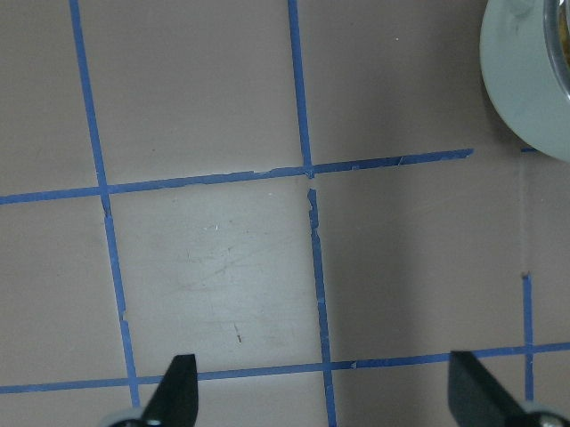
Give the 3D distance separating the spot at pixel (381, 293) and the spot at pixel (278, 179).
roughly 18.2 cm

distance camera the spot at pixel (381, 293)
roughly 48.9 cm

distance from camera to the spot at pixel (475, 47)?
roughly 44.7 cm

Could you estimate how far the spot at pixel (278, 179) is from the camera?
roughly 47.5 cm

